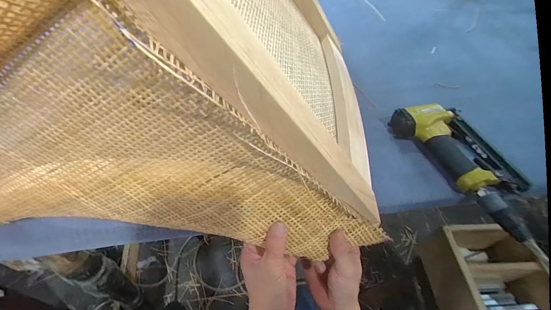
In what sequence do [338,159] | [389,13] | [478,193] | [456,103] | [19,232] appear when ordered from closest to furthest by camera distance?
[338,159]
[19,232]
[478,193]
[456,103]
[389,13]

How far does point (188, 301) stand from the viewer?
1.01 metres

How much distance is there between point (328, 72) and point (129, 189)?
0.39 m

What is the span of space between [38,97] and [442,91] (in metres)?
0.77

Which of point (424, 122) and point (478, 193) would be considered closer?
point (478, 193)

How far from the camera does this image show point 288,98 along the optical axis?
23.7 centimetres

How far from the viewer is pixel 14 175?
0.28 metres

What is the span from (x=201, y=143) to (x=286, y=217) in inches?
5.43

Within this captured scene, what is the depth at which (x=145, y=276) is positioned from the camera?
3.430 feet

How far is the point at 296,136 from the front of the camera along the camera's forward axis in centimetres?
24.6

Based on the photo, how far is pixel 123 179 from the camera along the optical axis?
283mm

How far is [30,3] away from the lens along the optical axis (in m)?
0.16

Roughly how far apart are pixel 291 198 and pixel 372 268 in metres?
0.97

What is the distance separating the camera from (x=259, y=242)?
34.3cm

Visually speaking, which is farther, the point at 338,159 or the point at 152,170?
the point at 338,159

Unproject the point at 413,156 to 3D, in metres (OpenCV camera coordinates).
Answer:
(0.239, 0.002, 0.483)

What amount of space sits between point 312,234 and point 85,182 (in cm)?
25.7

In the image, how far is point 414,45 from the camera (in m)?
0.79

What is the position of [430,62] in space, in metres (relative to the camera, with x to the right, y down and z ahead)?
(0.407, -0.242, 0.734)

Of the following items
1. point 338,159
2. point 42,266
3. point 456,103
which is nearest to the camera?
point 338,159

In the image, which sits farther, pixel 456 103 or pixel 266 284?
pixel 456 103

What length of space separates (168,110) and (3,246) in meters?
0.33

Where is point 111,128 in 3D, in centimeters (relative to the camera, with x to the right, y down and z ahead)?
(-14.3, -2.3, 24.2)
